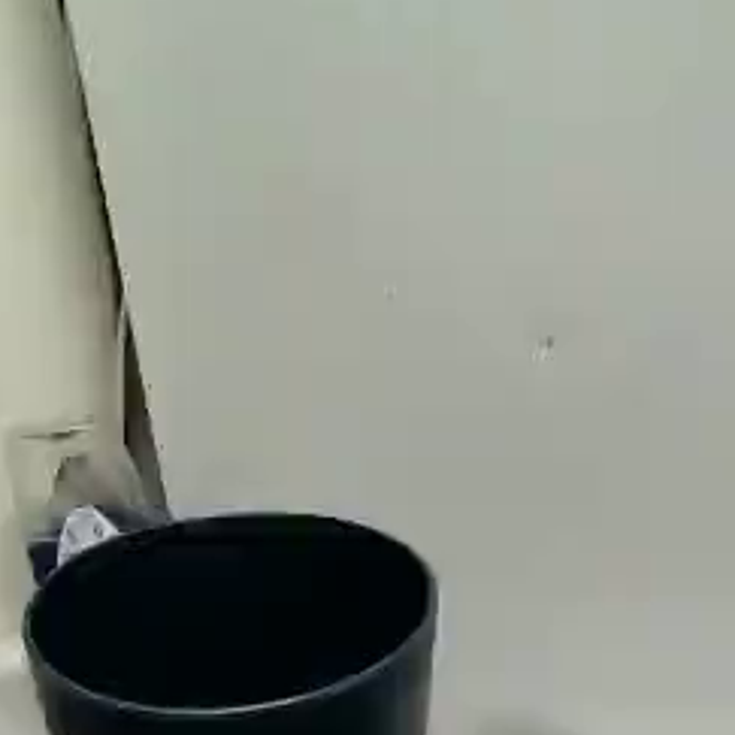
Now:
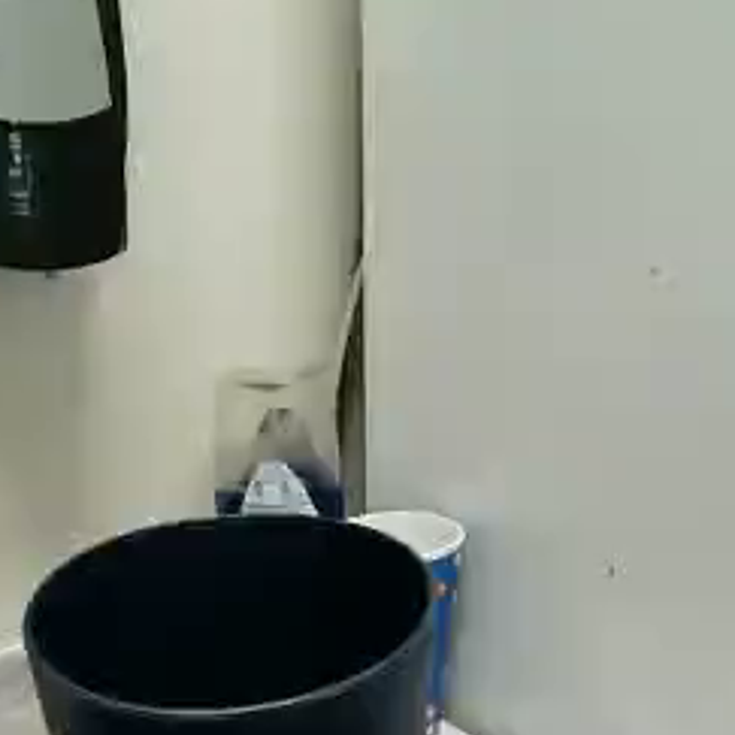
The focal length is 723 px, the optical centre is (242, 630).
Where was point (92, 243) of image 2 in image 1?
out of view
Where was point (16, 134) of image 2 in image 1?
out of view
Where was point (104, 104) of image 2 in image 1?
out of view
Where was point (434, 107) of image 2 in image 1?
[168, 165]
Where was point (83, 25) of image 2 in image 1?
out of view
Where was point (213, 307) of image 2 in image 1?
out of view
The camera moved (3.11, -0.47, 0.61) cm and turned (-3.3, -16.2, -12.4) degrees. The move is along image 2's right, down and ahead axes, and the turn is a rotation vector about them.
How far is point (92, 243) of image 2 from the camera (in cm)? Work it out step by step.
Same point in image 1: out of view, so can't triangulate
Depth by eye ≈ 35.5 cm
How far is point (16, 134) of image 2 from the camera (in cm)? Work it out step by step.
Same point in image 1: out of view, so can't triangulate
Depth by eye ≈ 32.2 cm
